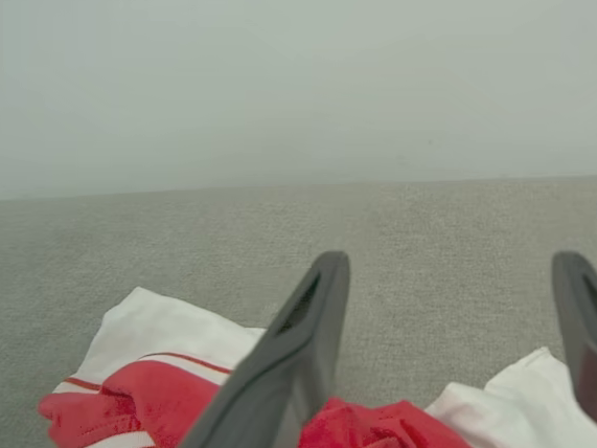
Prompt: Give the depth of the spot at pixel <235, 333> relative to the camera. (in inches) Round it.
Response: Somewhere near 12 inches.

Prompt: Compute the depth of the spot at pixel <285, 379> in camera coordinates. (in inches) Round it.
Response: Approximately 3 inches.

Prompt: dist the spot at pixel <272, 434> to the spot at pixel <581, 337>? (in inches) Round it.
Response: About 2 inches, straight-line.

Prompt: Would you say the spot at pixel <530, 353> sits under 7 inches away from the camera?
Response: No.

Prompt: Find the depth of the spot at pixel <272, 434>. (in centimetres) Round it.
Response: Its depth is about 7 centimetres.

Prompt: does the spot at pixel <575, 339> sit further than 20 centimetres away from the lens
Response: No.

